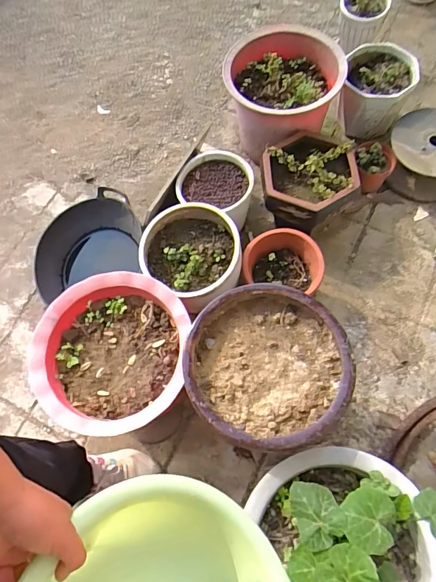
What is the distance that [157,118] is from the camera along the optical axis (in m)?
1.60

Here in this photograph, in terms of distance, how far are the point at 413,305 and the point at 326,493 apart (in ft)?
2.25

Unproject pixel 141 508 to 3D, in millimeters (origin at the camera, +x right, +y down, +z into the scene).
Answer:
(-94, 265, 501)

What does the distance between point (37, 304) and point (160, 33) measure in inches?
55.15

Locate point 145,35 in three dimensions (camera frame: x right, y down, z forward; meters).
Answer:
(-0.337, -1.187, 1.912)

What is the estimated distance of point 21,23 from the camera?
5.754 feet

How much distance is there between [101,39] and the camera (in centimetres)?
175.6

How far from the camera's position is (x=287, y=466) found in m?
0.76

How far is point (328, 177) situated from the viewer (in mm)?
1179

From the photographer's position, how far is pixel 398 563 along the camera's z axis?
74.6 cm

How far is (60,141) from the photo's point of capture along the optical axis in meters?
1.53

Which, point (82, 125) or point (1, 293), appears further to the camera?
point (82, 125)

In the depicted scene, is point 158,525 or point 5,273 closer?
point 158,525

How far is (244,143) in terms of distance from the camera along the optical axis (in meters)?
1.44

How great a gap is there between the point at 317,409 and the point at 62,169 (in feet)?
4.07

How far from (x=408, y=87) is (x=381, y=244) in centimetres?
52.4

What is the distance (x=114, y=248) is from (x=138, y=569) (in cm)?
97.5

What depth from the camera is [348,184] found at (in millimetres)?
1141

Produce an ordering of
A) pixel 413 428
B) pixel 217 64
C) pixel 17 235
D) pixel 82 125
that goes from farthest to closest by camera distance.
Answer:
pixel 217 64, pixel 82 125, pixel 17 235, pixel 413 428

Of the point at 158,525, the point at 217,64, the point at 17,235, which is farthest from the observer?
the point at 217,64

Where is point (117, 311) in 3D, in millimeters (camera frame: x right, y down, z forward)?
(-236, 49, 967)

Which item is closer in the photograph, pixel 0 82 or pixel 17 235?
pixel 17 235

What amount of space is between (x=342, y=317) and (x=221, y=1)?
5.701ft
